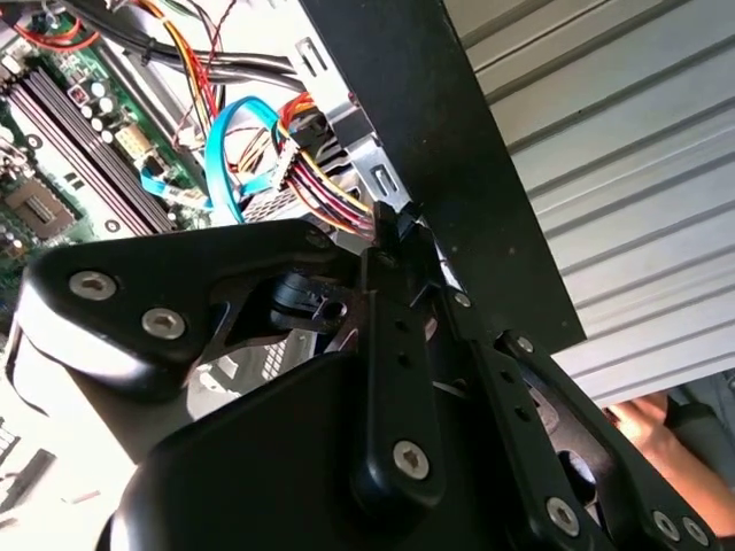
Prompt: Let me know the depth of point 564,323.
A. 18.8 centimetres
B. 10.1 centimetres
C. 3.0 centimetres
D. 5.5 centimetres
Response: A

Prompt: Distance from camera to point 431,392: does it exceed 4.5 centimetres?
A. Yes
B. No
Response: A

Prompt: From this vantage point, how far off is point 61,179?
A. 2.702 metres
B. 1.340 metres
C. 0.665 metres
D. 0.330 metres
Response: D

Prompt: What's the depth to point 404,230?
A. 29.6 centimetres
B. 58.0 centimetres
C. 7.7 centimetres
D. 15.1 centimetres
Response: D

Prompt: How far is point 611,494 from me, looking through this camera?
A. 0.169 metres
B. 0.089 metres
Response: B

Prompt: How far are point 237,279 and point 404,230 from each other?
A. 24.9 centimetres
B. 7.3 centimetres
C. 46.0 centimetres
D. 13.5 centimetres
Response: B

